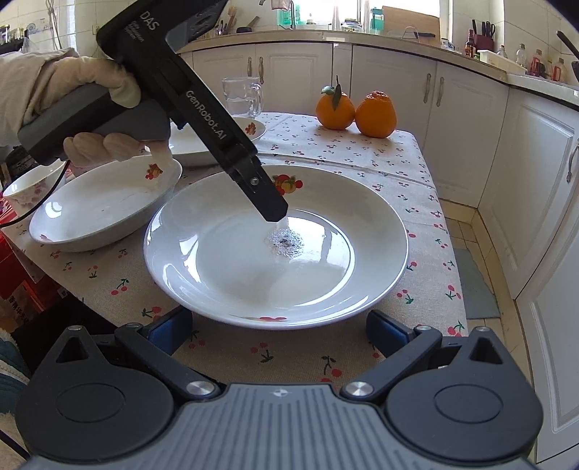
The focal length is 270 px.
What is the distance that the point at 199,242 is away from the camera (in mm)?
198

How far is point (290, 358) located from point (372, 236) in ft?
0.355

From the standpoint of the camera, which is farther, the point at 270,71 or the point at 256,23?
the point at 256,23

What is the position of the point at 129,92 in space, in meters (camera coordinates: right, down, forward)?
(-0.090, -0.093, 0.122)

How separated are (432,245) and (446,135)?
3.668 feet

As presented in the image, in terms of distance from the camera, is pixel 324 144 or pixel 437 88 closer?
pixel 324 144

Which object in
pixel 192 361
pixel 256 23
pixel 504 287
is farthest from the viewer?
pixel 256 23

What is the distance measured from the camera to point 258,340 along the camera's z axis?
14.4 cm

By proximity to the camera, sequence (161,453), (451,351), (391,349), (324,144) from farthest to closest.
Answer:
(324,144) → (391,349) → (451,351) → (161,453)

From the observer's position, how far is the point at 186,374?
62mm

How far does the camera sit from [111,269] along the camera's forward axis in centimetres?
18.4

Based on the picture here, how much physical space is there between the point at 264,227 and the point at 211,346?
0.360 feet

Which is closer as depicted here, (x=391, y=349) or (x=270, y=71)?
(x=391, y=349)

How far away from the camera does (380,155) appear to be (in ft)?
1.259

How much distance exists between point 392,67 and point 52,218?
1.244m

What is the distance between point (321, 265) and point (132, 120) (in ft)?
0.533

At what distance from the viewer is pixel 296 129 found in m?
0.479

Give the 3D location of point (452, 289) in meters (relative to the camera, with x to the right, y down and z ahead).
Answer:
(0.128, 0.031, 0.171)

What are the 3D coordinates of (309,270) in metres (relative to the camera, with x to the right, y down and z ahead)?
(0.019, 0.015, 0.181)

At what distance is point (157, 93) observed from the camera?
0.422 ft

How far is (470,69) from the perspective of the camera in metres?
0.729

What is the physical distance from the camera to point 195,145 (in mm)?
402

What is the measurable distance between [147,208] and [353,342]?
0.587ft
